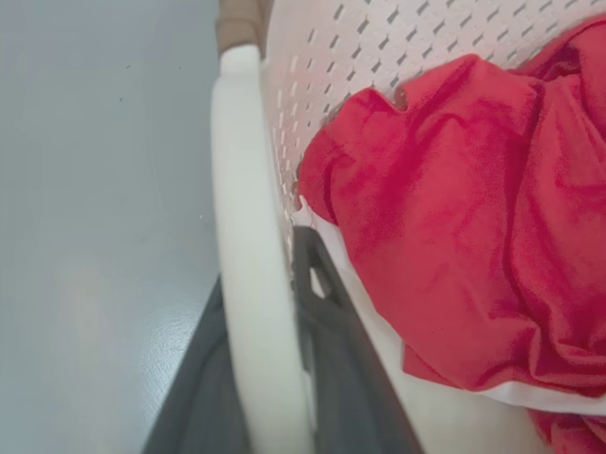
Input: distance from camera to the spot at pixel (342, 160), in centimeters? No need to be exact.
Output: ~20 centimeters.
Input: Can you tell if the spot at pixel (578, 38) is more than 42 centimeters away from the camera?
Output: No.
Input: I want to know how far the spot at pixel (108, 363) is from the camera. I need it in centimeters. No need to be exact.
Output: ~22 centimeters.
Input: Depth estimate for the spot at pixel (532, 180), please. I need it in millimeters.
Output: ~189 millimeters.
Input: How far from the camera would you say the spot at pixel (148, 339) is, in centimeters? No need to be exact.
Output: ~22 centimeters.
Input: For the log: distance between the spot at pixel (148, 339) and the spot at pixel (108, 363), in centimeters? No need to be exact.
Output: ~2 centimeters.
